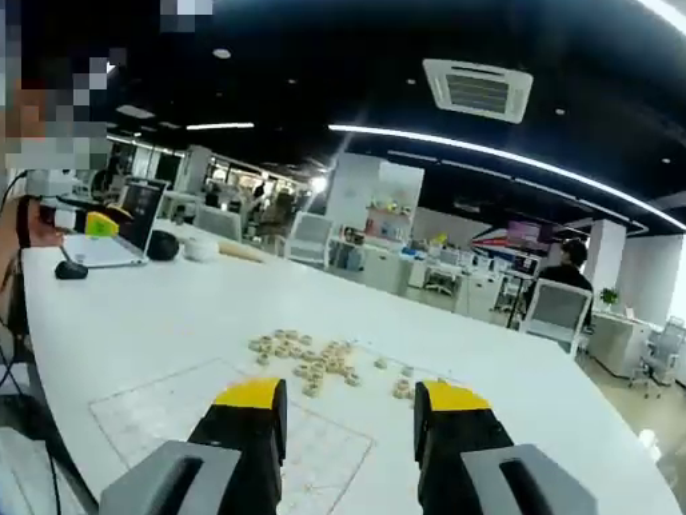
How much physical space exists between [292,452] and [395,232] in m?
4.09

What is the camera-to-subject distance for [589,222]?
4506mm

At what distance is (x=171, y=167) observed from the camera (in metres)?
4.75

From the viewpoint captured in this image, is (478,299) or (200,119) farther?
(200,119)

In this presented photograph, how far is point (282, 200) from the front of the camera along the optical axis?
4.84 metres

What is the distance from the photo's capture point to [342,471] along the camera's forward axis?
252 mm

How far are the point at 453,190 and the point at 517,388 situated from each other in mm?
5426

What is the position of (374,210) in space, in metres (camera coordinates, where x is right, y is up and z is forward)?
(0.492, 0.744, 4.367)

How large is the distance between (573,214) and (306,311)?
6.50 meters

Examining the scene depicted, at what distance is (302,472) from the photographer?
23.9 centimetres

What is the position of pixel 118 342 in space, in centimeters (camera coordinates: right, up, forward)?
(-37.3, -14.2, 34.1)

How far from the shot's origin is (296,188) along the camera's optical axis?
16.365 ft

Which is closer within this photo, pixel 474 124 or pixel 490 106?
pixel 490 106

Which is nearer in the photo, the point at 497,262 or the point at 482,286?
the point at 482,286

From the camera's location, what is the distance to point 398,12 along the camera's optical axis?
1.44m

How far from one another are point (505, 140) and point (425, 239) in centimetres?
265.7

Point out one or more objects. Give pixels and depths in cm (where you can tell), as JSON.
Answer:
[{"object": "dark mouse", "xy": [72, 270]}, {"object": "laptop", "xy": [142, 212], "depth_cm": 73.7}, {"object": "chessboard", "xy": [168, 412], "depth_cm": 25.8}]

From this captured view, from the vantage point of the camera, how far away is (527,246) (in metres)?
2.75
